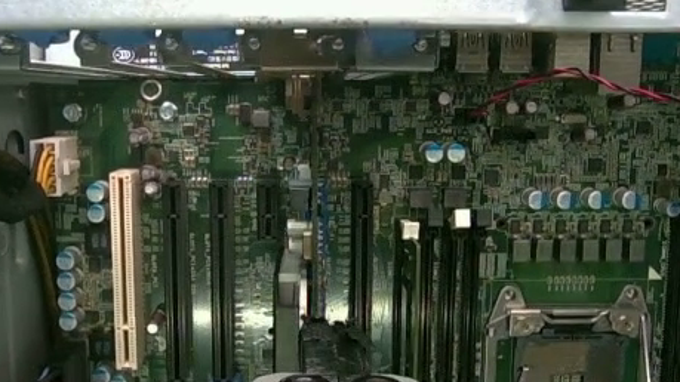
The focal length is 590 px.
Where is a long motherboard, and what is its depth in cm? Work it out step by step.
Location: (473, 243)
Edges: (59, 254), (668, 257)
Size in the image = √((668 - 59)² + (257 - 254)²) = 609 px
Physical size ≈ 27.0 cm
Depth = focal length × physical size / size in the image = 590 × 27.0 / 609 = 26.2 cm
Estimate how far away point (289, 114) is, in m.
0.254
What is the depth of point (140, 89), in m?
0.251
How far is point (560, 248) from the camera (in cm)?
25.3
